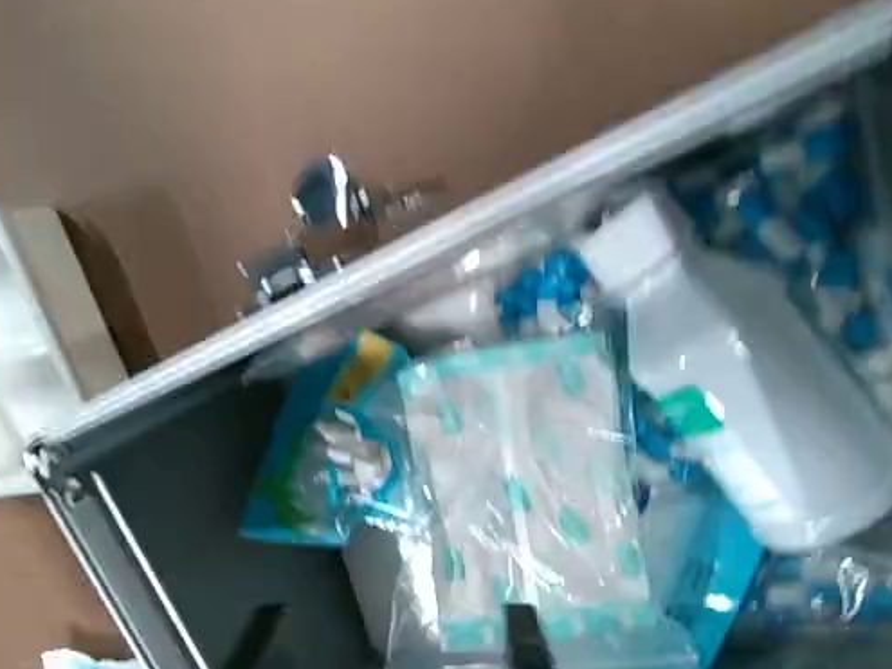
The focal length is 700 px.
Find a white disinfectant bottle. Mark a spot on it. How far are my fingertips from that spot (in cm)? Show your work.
Where the fingertips would meet: pixel (400, 631), depth ≈ 15.6 cm
White disinfectant bottle: pixel (763, 401), depth ≈ 17.2 cm
Forward = object depth − fingertip depth = 17.2 − 15.6 = 1.6 cm
Right of the fingertips ≈ 8.9 cm
Down from the fingertips ≈ -5.1 cm
Straight-line distance = √(forward² + right² + down²) = √(1.6² + 8.9² + (-5.1)²) = 10.4 cm
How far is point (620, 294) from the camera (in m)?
0.18
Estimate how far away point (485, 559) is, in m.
0.22
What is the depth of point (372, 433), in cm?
24.2
